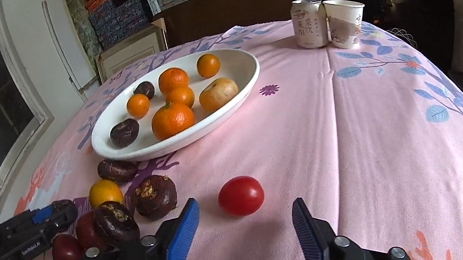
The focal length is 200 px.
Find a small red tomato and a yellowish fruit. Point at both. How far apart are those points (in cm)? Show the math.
Small red tomato: pixel (242, 196), depth ~ 13.0 cm
Yellowish fruit: pixel (222, 89), depth ~ 19.8 cm
Difference across the image ~ 9.4 cm
Depth difference = 19.8 - 13.0 = 6.8 cm
Straight-line distance = sqrt(difference across the image**2 + depth difference**2) = sqrt(9.4**2 + 6.8**2) = 11.6 cm
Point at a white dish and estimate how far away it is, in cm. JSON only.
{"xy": [240, 66], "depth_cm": 27.6}
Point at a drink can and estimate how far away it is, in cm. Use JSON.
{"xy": [307, 14], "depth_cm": 27.2}
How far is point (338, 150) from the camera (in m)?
0.157
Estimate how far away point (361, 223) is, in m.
0.111
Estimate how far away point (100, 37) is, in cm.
107.8
